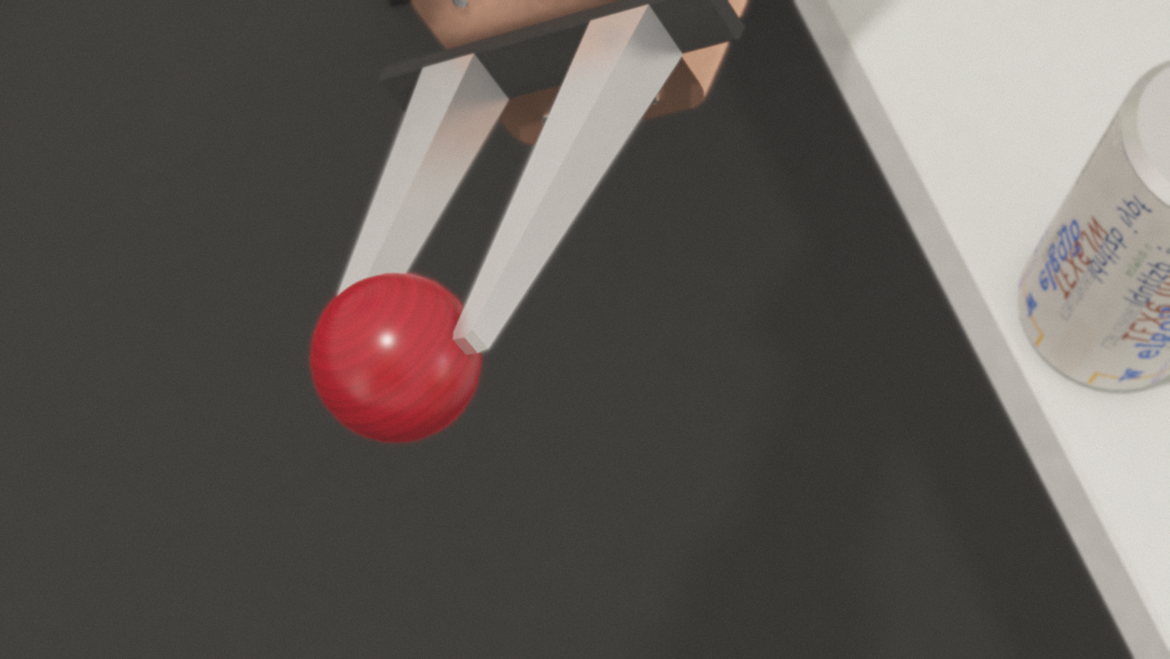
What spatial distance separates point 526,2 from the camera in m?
0.541

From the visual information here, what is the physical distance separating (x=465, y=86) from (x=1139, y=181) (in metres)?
0.231

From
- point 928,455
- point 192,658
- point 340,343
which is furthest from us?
point 928,455

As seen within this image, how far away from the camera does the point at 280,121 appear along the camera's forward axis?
1475 millimetres

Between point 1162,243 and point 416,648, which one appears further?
point 416,648

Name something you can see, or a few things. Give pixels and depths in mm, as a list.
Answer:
- ball [393, 358]: 465 mm

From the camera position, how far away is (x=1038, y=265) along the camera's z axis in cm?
73.4

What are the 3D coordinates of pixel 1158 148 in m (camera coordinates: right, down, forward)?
(0.180, -0.057, 0.651)

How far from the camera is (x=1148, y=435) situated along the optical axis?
2.434 feet

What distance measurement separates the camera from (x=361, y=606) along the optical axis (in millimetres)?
1314

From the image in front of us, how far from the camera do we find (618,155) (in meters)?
1.491

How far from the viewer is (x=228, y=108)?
1475 mm

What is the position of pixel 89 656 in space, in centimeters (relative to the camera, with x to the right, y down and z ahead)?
(-30.7, 20.2, 128.0)

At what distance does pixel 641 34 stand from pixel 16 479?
913 mm

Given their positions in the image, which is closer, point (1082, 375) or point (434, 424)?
point (434, 424)

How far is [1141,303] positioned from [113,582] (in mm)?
798

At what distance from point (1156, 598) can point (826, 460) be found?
68.4 centimetres

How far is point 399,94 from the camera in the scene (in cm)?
57.6
